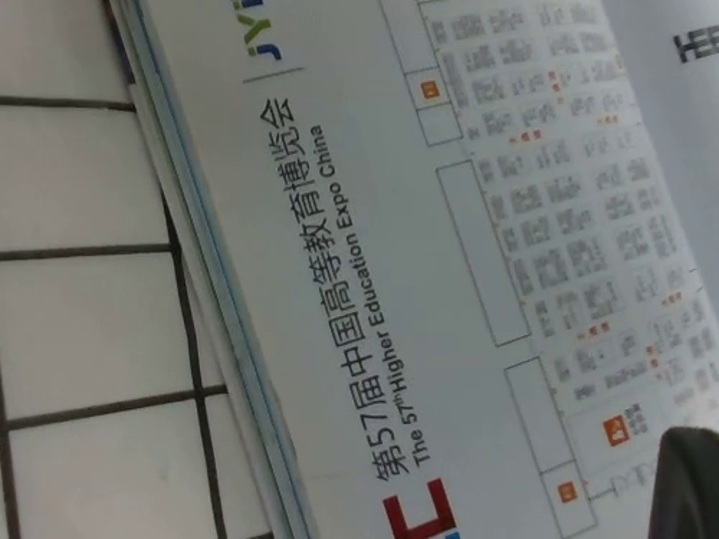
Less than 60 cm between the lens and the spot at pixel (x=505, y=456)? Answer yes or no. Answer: Yes
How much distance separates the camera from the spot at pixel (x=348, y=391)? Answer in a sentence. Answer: The scene depth at the spot at pixel (x=348, y=391) is 23.3 cm.
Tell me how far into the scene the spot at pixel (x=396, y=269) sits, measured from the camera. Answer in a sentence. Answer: The distance from the camera to the spot at pixel (x=396, y=269) is 24.1 cm.
